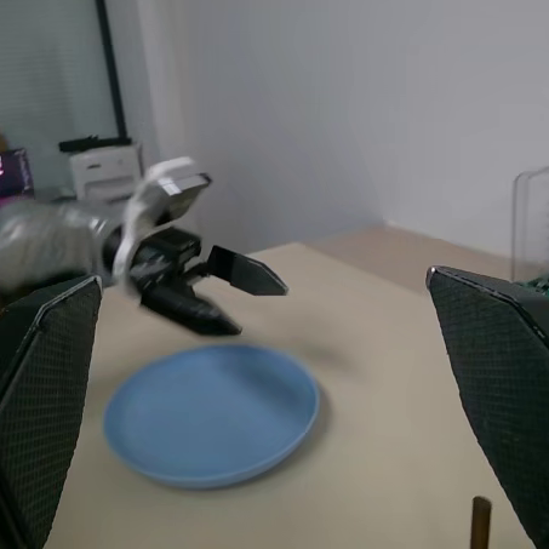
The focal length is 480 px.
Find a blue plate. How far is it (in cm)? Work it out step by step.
Position in the image: (210, 416)
Edge pixels: (104, 416), (315, 416)
Size in pixels = 315 − 104 = 211 px
True size ≈ 18.1 cm
Depth = focal length × true size / size in pixels = 480 × 18.1 / 211 = 41.2 cm
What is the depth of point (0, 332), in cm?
7.0
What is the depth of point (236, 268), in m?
0.423
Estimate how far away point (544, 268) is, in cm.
63.1
